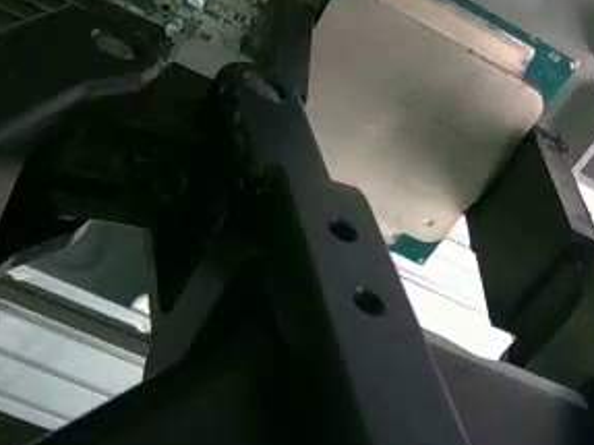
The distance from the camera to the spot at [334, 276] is 7.9 cm.
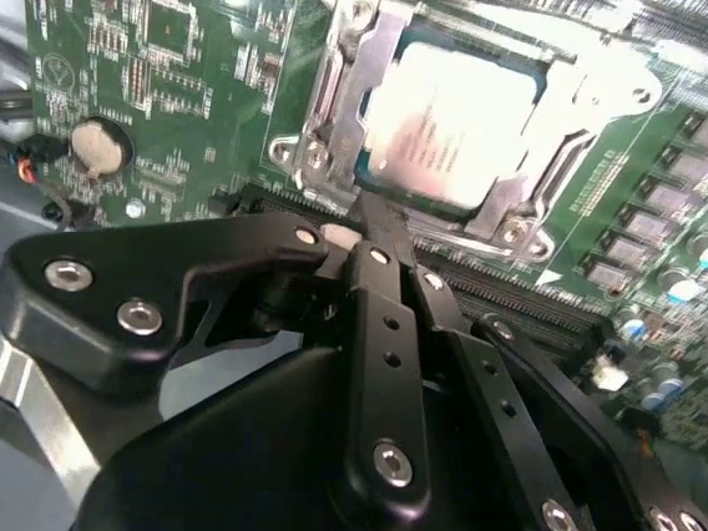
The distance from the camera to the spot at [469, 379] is 9.0 cm.
